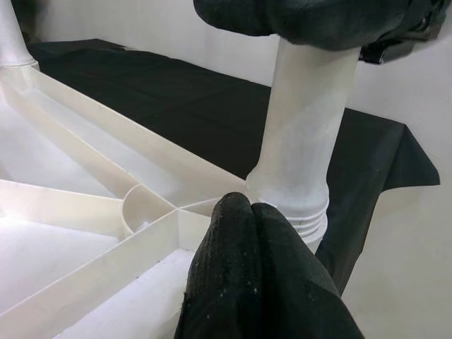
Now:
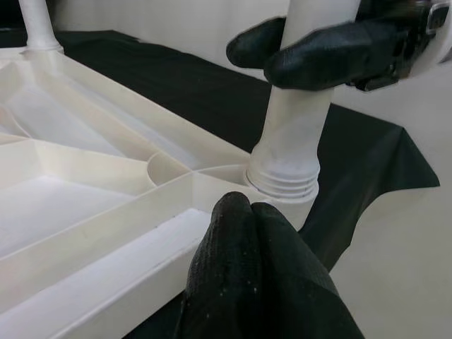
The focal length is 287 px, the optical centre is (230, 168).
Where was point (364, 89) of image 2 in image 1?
moved
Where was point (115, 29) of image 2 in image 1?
[99, 37]
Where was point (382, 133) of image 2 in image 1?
[385, 133]
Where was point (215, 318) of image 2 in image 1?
on the gripper
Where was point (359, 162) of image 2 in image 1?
[362, 168]
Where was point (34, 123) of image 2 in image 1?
[0, 151]
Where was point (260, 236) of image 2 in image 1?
on the gripper
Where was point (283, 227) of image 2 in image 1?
on the gripper
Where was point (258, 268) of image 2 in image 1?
on the gripper
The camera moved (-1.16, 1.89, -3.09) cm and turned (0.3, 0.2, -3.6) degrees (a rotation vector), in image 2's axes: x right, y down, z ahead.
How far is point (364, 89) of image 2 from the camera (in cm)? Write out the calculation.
Match in image 1: it moved, so can't triangulate
Depth by eye ≈ 15.9 cm
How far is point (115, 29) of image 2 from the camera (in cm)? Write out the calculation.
Match in image 1: (99, 37)
Lens distortion: small
With the camera's turn undone = (99, 37) rotated by (-0.3, -0.2, 3.6) degrees = (107, 31)
Parallax in x = 107 − 115 = -8 px, too small to triangulate
Depth by eye ≈ 87.5 cm
